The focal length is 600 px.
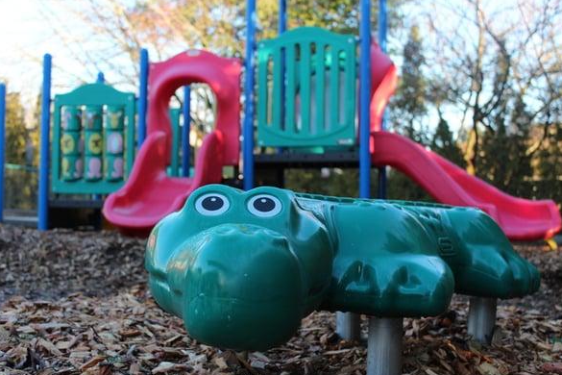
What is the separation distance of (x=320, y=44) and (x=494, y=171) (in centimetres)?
599

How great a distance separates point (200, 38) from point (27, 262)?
13263mm

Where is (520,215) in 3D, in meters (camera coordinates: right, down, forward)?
(2.86, 0.34, 7.20)

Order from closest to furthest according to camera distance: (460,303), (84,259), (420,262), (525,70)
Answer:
(420,262) < (460,303) < (84,259) < (525,70)

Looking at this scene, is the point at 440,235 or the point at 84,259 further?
the point at 84,259

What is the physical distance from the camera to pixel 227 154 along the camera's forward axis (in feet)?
24.9

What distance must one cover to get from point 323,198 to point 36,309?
2.22 metres

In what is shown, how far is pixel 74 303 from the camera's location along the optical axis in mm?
4067

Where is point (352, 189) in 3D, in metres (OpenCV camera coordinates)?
(1.63, 0.05, 13.82)

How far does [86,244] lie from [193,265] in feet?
17.0

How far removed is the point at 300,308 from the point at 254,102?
5.90 m

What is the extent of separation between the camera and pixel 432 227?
101 inches

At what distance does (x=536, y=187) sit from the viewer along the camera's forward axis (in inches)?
437

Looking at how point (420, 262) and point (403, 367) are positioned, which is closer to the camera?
point (420, 262)

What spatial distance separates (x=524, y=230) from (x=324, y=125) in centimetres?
257

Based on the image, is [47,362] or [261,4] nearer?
[47,362]

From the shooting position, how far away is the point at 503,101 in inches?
542

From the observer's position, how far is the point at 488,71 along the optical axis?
1432 cm

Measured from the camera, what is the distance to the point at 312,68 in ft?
23.9

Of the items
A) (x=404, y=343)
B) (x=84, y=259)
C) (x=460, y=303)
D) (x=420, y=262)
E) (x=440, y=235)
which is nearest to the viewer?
(x=420, y=262)

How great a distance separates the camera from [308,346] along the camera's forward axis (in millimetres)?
3126

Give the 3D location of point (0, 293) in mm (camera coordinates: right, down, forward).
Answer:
(-2202, 833, 4717)

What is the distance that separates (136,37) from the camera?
59.6 feet
